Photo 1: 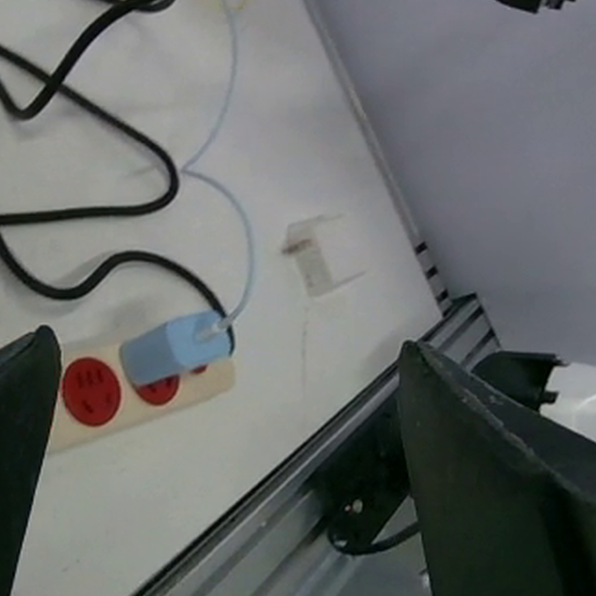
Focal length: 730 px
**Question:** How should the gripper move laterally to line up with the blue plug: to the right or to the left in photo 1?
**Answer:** left

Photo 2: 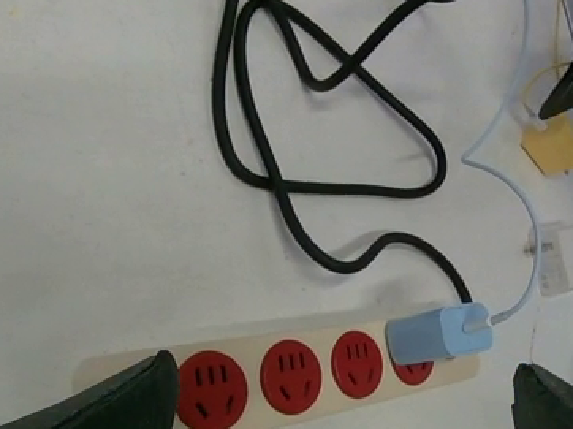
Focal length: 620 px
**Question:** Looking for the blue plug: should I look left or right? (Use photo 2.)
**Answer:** right

